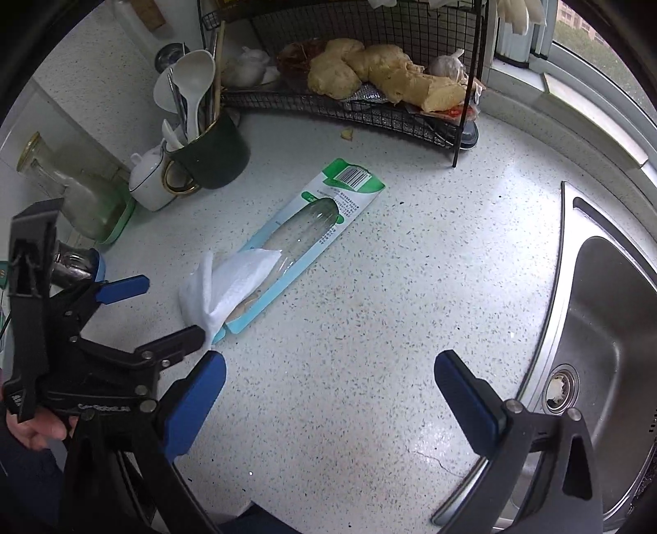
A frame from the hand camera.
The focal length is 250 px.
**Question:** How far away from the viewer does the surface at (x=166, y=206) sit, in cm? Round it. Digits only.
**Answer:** 33

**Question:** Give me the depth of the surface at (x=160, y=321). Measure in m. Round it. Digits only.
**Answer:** 0.27

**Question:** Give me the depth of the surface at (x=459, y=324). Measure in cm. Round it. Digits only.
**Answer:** 21

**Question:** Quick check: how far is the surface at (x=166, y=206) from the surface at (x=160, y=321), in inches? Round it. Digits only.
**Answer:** 8

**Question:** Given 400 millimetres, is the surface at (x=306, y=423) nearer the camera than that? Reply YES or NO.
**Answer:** YES

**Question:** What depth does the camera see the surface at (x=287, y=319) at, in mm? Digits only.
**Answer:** 239

